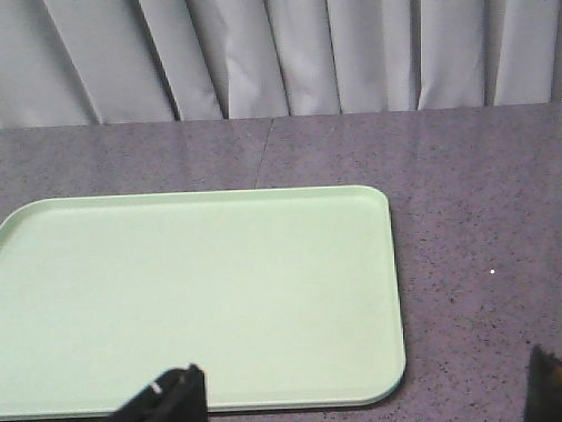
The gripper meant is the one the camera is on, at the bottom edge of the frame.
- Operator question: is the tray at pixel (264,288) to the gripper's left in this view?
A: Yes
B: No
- A
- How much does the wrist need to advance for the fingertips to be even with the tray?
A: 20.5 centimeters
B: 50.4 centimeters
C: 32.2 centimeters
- C
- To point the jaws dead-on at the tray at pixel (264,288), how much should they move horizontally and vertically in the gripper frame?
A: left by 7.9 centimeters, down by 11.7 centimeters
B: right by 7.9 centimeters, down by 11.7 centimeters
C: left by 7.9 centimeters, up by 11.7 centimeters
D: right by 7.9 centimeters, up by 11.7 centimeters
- A
